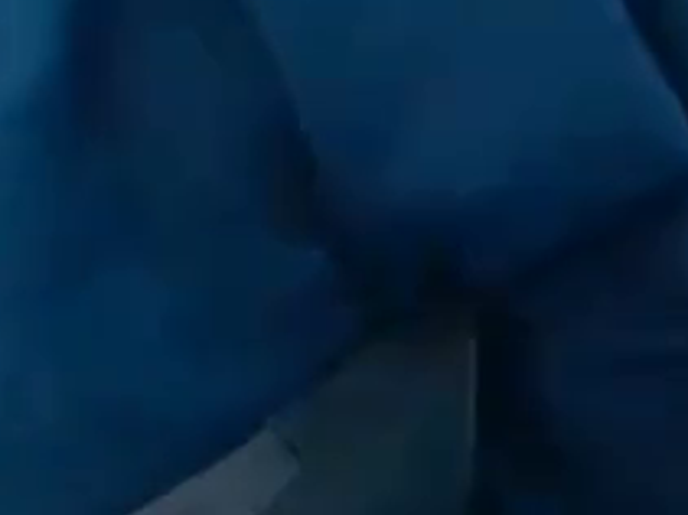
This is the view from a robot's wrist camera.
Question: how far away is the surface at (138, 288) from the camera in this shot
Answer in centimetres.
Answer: 10.1 centimetres

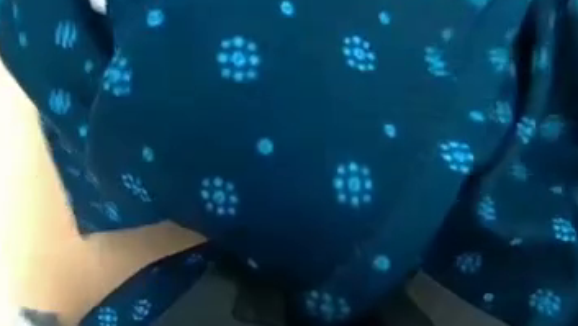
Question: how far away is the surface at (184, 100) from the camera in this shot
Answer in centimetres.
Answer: 8.0 centimetres

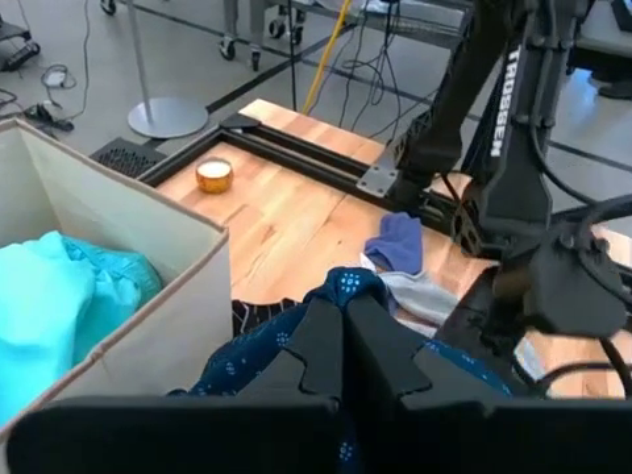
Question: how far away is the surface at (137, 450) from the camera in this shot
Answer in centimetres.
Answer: 3.4 centimetres

